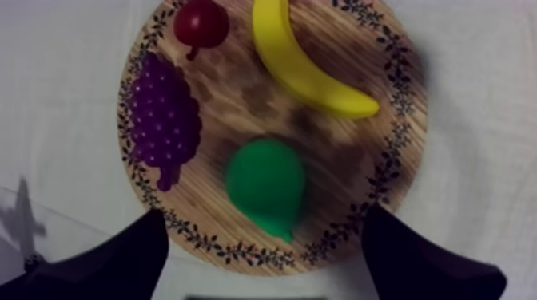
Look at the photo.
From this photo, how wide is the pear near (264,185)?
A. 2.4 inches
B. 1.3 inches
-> A. 2.4 inches
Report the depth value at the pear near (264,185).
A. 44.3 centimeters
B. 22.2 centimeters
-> B. 22.2 centimeters
